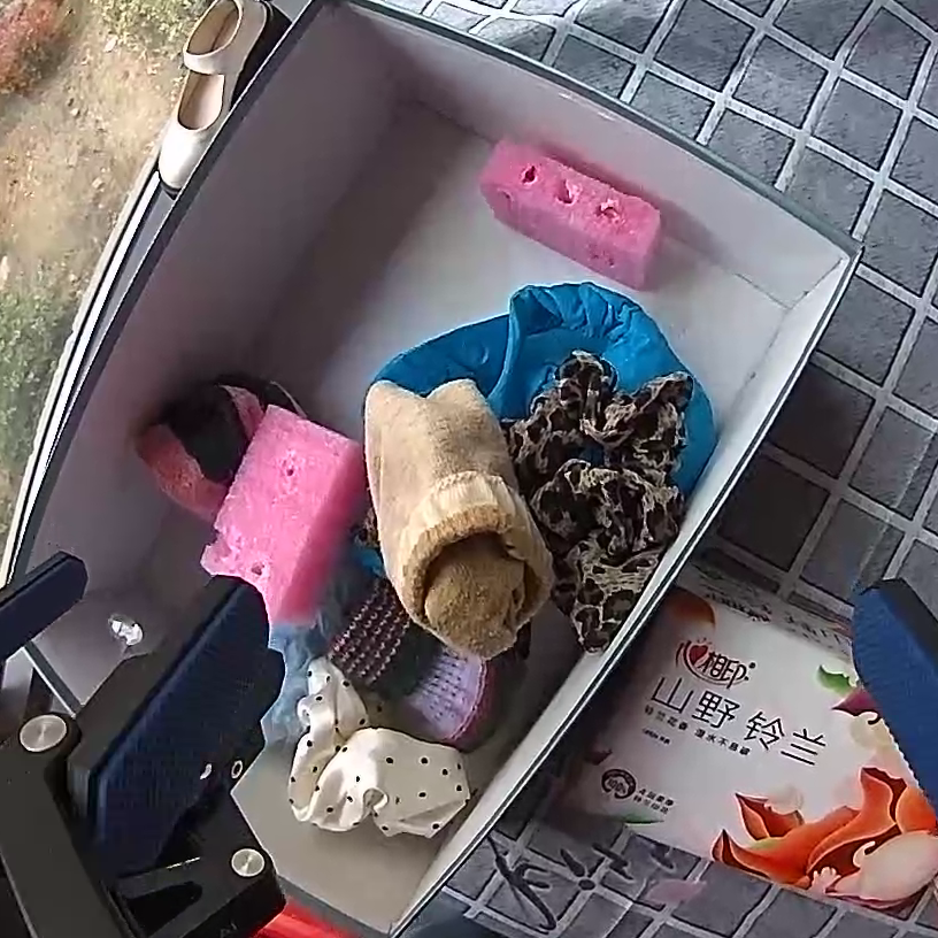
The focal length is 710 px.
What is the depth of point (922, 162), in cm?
27.1
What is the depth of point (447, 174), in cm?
29.8
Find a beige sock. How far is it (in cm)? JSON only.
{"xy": [453, 513], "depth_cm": 18.1}
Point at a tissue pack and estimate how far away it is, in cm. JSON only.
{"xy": [767, 764], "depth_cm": 20.2}
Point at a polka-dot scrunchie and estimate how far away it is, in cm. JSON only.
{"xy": [371, 777], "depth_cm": 21.4}
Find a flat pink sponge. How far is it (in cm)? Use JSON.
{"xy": [284, 506], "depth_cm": 23.0}
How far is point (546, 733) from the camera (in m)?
0.20
